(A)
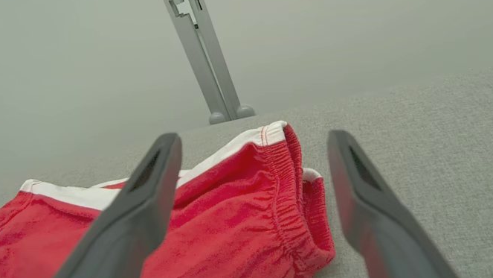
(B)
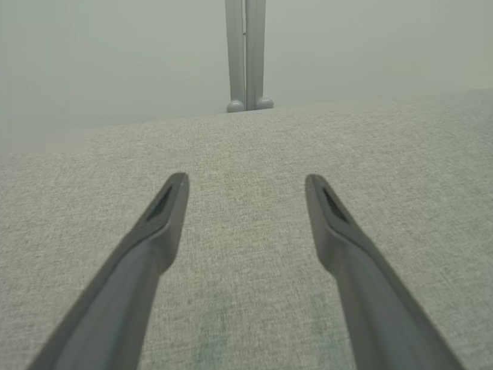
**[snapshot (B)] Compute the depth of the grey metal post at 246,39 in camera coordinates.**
about 56.3cm

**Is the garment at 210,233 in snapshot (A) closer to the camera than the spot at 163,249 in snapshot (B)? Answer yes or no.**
no

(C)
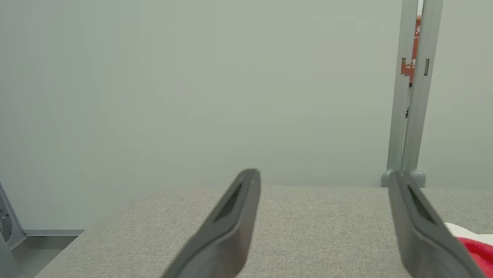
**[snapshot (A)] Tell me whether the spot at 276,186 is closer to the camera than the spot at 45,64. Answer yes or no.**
yes

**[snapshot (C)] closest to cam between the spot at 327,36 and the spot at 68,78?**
the spot at 327,36

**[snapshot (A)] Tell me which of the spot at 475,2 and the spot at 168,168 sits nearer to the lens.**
the spot at 168,168

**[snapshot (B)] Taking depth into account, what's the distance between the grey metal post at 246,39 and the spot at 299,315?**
about 54.9cm

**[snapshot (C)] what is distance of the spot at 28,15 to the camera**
about 74.9cm

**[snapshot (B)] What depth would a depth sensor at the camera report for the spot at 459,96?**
about 34.7cm

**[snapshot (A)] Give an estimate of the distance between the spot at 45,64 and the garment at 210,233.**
about 75.0cm

